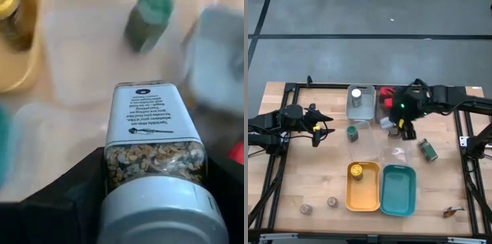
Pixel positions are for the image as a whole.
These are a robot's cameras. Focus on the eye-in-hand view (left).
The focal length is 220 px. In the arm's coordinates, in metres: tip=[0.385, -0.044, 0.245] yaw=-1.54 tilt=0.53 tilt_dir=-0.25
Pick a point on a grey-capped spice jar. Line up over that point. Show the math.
Grey-capped spice jar: pixel (154, 138)
Going straight down, the gripper lands at: (149, 159)
Error right in the image: about -0.002 m
Error up in the image: about 0.009 m
Image right, in the arm's axes = (cos(yaw), sin(yaw)) = (cos(-1.54), sin(-1.54)) = (0.031, -1.000)
Image up, in the arm's axes = (-sin(yaw), cos(yaw)) = (1.000, 0.031)
Move = error right * image right + error up * image up = -0.002 * (0.031, -1.000) + 0.009 * (1.000, 0.031) = (0.009, 0.002) m
Goal = tip + move = (0.385, -0.044) + (0.009, 0.002) = (0.394, -0.042) m
Distance to move = sqrt(0.009^2 + 0.002^2) = 0.009 m
Lined up before moving (within 0.02 m)? 0.009 < 0.02, so yes
